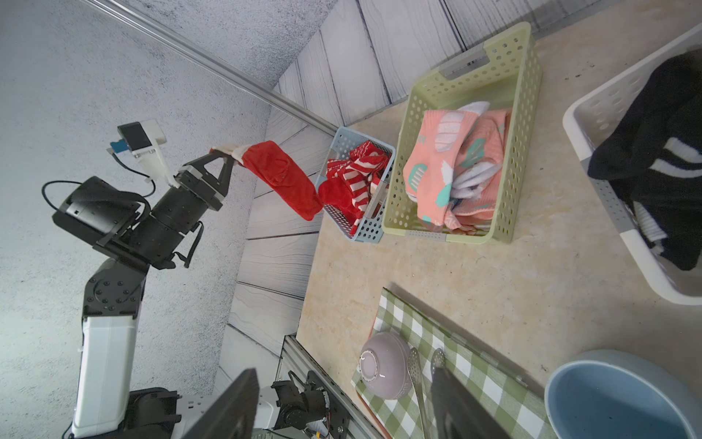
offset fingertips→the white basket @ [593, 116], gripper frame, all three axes 10.9 in to the right, then 2.9 in up, then 9.6 in forward
